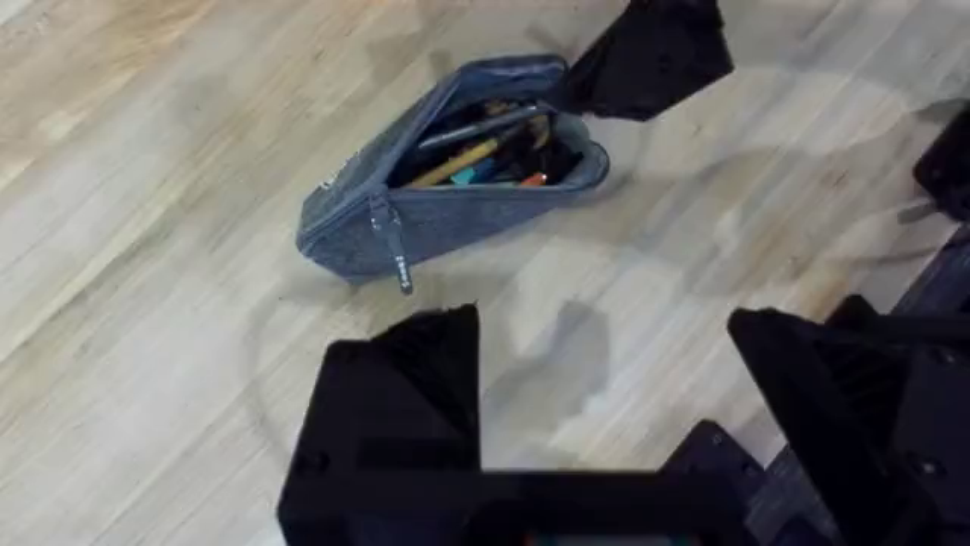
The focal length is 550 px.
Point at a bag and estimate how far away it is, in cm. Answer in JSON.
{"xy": [379, 226], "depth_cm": 36.0}
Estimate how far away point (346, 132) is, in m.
0.441
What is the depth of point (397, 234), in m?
0.366
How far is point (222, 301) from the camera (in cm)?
42.1
